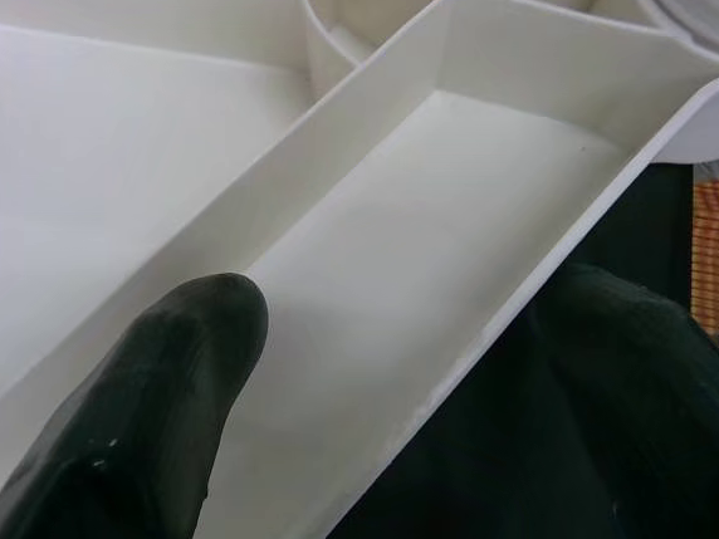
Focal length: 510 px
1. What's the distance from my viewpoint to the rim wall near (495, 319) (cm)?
9.6
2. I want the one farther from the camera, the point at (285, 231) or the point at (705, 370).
point at (285, 231)
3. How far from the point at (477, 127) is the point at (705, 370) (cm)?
10.0
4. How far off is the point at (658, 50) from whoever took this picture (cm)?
11.8
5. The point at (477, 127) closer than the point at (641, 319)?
No.
